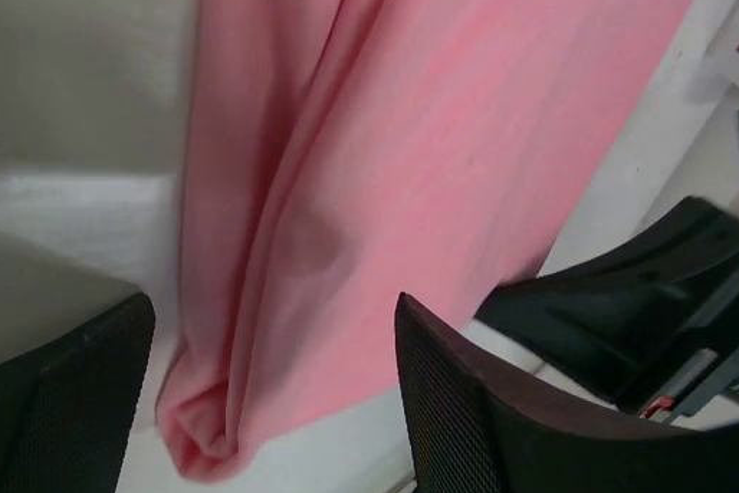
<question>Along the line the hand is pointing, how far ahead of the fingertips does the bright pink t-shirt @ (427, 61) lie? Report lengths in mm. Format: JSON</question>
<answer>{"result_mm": 44}</answer>
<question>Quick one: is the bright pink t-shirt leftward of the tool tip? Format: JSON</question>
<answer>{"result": false}</answer>
